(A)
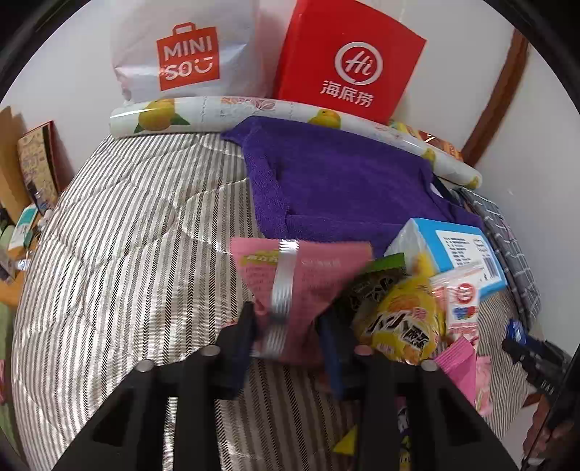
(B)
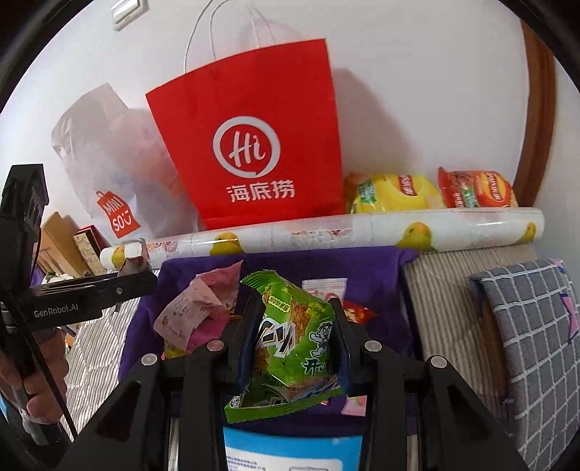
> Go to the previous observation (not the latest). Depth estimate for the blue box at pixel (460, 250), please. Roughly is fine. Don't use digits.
Sixteen centimetres
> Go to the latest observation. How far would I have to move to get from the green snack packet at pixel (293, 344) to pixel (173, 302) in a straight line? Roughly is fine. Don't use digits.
Seventeen centimetres
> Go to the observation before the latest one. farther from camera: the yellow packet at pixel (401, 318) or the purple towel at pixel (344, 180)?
The purple towel
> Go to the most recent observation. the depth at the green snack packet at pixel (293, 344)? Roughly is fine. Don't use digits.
Nine centimetres
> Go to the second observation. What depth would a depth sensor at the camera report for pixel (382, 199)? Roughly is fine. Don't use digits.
Thirty-one centimetres
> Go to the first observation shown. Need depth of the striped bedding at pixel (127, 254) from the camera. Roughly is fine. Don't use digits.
Fifteen centimetres
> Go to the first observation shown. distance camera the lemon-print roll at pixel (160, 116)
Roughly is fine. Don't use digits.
Twenty-three centimetres
